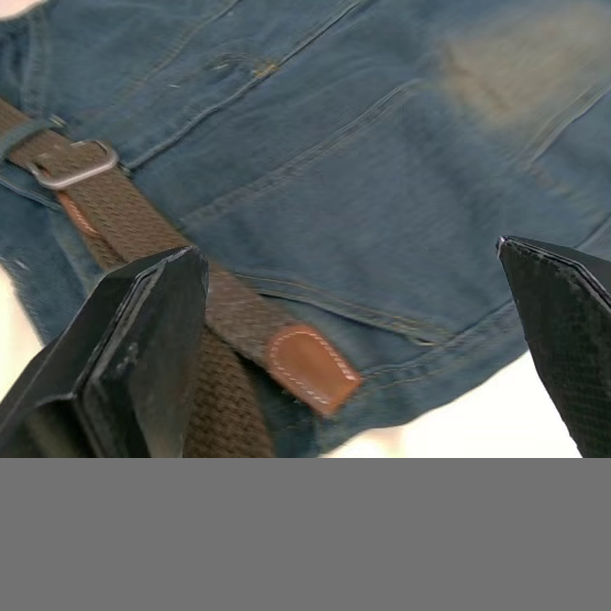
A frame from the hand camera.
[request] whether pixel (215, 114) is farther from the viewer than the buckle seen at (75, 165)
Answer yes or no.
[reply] yes
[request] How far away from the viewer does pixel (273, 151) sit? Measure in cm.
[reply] around 27.5 centimeters
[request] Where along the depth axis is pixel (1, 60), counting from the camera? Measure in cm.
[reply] around 34.2 centimeters
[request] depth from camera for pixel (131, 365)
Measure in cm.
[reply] around 6.1 centimeters
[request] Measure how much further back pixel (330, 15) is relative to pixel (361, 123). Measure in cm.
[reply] around 7.0 centimeters
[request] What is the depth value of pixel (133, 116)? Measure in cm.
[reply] around 29.8 centimeters
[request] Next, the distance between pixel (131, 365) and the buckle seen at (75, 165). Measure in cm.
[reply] around 22.0 centimeters
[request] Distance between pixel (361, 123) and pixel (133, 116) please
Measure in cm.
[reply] around 15.6 centimeters
